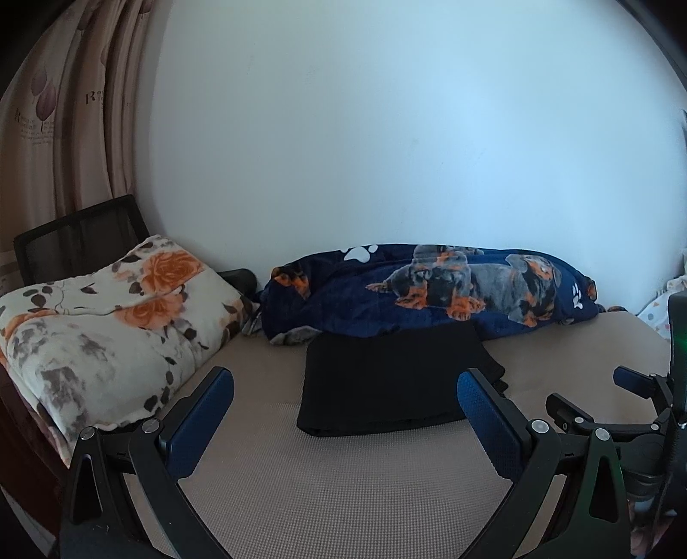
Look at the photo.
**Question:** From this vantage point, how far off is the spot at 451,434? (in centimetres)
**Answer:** ~30.2cm

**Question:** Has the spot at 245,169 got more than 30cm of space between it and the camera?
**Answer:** yes

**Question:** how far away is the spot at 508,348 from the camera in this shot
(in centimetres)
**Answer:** ~45.0cm

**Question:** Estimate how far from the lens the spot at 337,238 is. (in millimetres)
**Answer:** ~611mm

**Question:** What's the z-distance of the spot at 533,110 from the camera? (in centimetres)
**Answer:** ~39.8cm

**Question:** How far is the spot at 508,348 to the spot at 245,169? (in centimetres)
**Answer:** ~70.5cm

